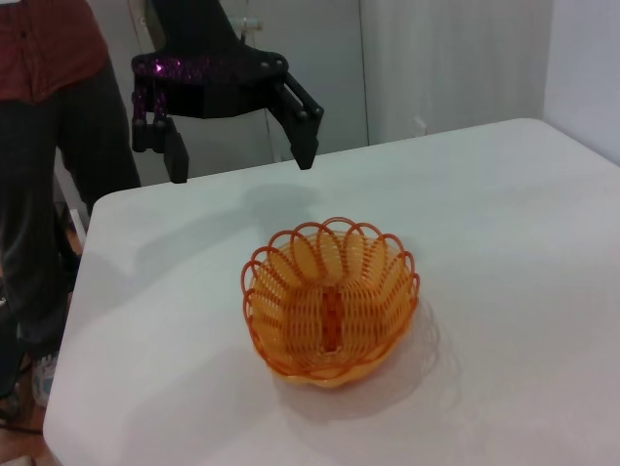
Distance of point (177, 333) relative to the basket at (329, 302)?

around 13.1 centimeters

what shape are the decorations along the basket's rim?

rounded loops

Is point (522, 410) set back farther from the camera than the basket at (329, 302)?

no

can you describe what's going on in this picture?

an orange woven basket with a looped rim sits on a white table, with a dark robotic gripper hanging above it. someone in dark pants and a reddish top is standing off to the left. behind the table there are pale, whitish surfaces.

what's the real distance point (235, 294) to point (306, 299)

around 7.7 centimeters

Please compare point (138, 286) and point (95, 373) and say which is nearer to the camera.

point (95, 373)

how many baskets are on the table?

just one

